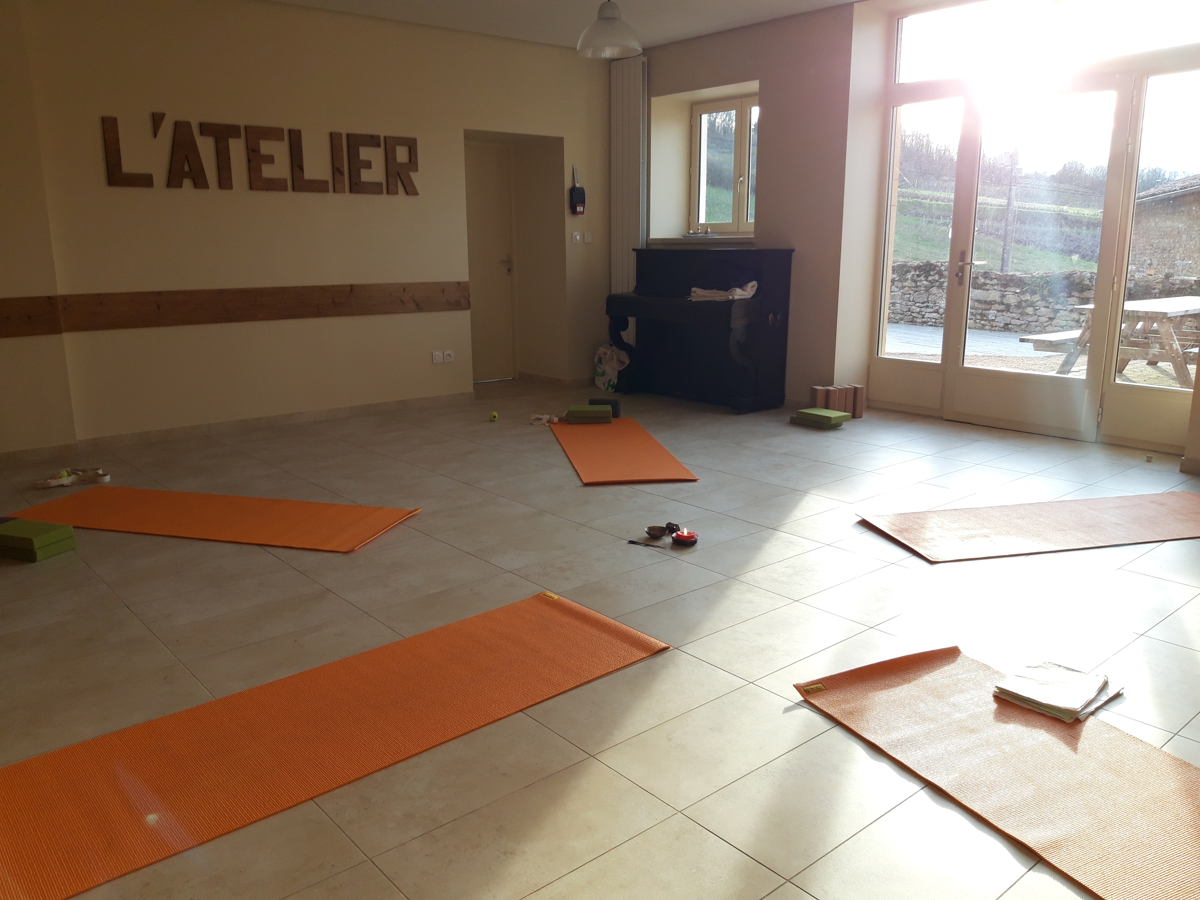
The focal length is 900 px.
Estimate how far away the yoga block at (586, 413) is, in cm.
646.4
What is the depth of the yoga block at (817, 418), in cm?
629.2
